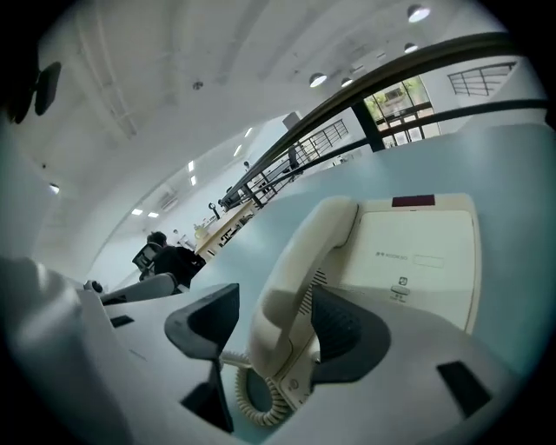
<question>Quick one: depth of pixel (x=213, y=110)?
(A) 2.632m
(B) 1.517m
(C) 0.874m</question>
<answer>(A) 2.632m</answer>
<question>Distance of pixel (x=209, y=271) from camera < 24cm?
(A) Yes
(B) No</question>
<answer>(B) No</answer>
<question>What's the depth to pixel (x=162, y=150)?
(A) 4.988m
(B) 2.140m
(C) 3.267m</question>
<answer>(B) 2.140m</answer>
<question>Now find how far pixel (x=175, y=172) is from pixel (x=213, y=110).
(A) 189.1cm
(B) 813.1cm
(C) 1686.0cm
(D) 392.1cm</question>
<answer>(A) 189.1cm</answer>
